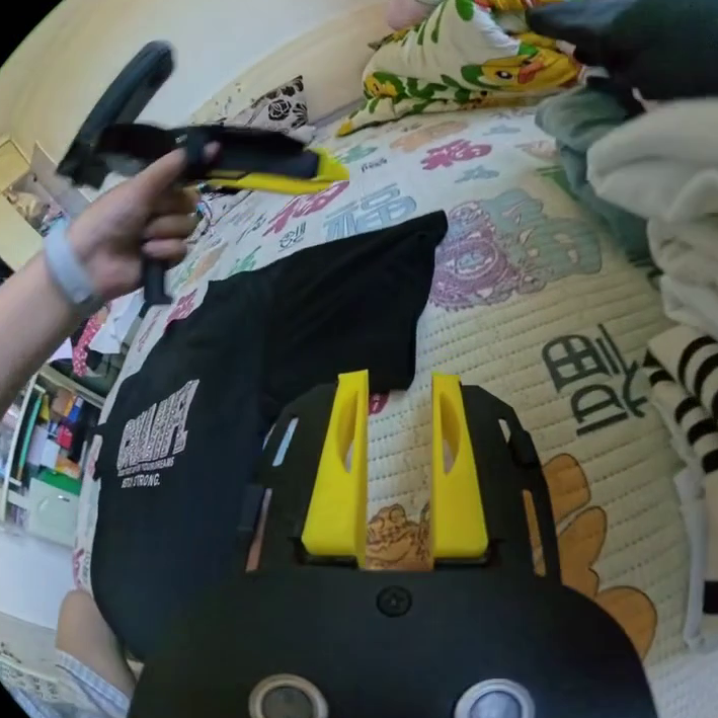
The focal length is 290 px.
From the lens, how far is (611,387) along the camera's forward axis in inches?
4.87

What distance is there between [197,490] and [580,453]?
322mm

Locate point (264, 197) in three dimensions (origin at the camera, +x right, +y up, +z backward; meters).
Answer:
(-0.298, 0.495, -0.792)

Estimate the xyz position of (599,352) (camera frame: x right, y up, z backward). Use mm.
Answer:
(147, 7, -136)

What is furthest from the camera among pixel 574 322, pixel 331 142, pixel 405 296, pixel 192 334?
pixel 331 142

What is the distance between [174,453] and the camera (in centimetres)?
30.4

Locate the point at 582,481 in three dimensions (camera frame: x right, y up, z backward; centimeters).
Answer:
(11.5, -6.2, -10.9)

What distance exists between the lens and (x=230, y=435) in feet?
0.85

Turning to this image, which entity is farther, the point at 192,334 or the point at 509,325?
the point at 192,334

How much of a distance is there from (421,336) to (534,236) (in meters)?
0.14

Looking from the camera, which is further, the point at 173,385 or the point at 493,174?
the point at 173,385

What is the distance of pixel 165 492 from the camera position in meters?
0.28

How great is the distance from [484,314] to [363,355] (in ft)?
0.32

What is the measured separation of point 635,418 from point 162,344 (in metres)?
0.71

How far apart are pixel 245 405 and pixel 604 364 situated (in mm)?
297

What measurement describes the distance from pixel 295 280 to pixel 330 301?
90 millimetres

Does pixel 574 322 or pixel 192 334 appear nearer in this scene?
pixel 574 322

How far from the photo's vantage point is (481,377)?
167 millimetres

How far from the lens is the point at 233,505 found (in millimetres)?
214

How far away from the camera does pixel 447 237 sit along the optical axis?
255 millimetres

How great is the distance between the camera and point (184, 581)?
0.20 metres

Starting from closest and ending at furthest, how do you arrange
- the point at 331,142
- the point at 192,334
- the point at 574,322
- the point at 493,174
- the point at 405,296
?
the point at 574,322, the point at 405,296, the point at 493,174, the point at 192,334, the point at 331,142

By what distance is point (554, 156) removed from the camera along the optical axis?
0.27 m
